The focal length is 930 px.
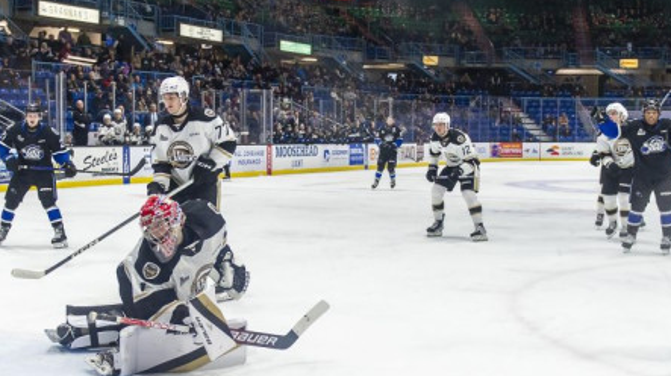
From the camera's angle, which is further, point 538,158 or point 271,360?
point 538,158

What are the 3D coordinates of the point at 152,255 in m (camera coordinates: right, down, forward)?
(-0.83, 0.30, 4.20)

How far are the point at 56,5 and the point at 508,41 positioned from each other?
2187 cm

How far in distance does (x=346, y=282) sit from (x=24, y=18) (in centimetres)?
2047

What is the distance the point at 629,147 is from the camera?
9.20m

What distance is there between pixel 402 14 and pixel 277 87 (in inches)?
569

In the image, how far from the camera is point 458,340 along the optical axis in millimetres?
4922

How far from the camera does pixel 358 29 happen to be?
38810mm

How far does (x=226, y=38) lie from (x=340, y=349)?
89.8 ft

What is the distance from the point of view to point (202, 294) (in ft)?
13.5

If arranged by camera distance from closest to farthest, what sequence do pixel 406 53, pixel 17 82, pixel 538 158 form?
1. pixel 17 82
2. pixel 538 158
3. pixel 406 53

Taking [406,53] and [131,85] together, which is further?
[406,53]

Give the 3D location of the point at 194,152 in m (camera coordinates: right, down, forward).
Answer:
(-0.94, -0.24, 6.24)

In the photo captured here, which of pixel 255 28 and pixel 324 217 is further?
pixel 255 28

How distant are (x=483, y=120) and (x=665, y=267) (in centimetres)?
2209

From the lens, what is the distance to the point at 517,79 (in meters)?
39.9

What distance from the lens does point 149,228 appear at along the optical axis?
4.00 m

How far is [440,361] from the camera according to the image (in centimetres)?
446

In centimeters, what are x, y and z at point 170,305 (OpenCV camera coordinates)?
(-73, 52, 407)

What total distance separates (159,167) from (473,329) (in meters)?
2.46

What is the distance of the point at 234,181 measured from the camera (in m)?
18.9

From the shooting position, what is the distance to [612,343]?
486cm

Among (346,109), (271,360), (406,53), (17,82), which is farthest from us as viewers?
(406,53)
